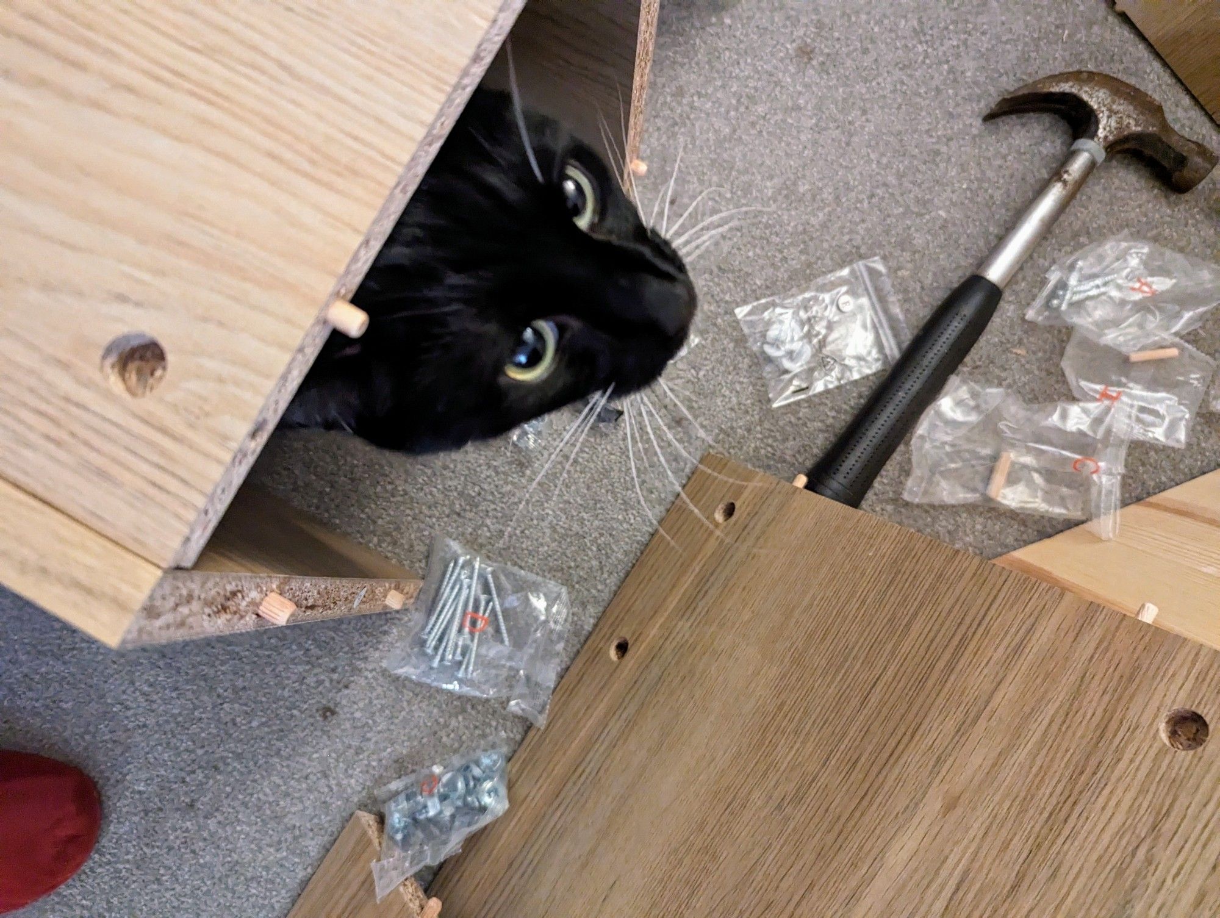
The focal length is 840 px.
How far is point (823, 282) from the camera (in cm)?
48.7
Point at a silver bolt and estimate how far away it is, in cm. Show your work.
Location: (461, 615)
Edges: (446, 662), (477, 555)
Size in the image = √((477 - 446)² + (662 - 555)²) = 111 px
True size ≈ 6.1 cm
Distance from the camera = focal length · true size / size in the image = 840 · 6.1 / 111 = 46.2 cm
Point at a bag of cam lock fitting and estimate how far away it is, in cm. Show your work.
Location: (826, 332)
Edges: (760, 359), (895, 302)
Size in the image = √((895 - 760)² + (359 - 302)²) = 147 px
True size ≈ 8.4 cm
Distance from the camera = focal length · true size / size in the image = 840 · 8.4 / 147 = 48.0 cm
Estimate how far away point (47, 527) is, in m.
0.21
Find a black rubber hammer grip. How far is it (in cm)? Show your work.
Location: (905, 392)
Edges: (827, 494), (990, 282)
Size in the image = √((990 - 827)² + (494 - 282)²) = 267 px
True size ≈ 14.4 cm
Distance from the camera = focal length · true size / size in the image = 840 · 14.4 / 267 = 45.3 cm
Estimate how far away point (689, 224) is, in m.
0.50
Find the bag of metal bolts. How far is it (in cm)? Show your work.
Location: (485, 631)
Edges: (419, 590), (556, 675)
Size in the image = √((556 - 419)² + (675 - 590)²) = 161 px
True size ≈ 8.9 cm
Distance from the camera = focal length · true size / size in the image = 840 · 8.9 / 161 = 46.4 cm
